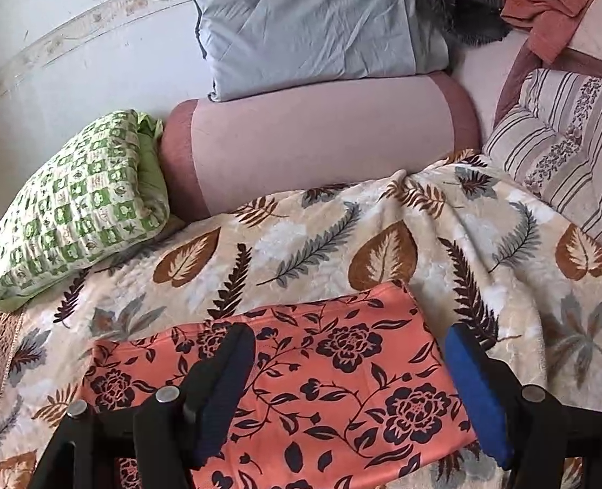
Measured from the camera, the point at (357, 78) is 76.4cm away.
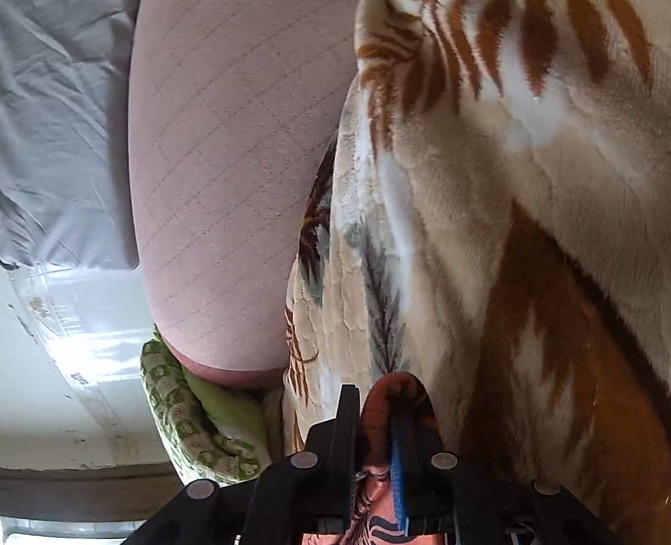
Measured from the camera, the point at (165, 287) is 39.4cm away.
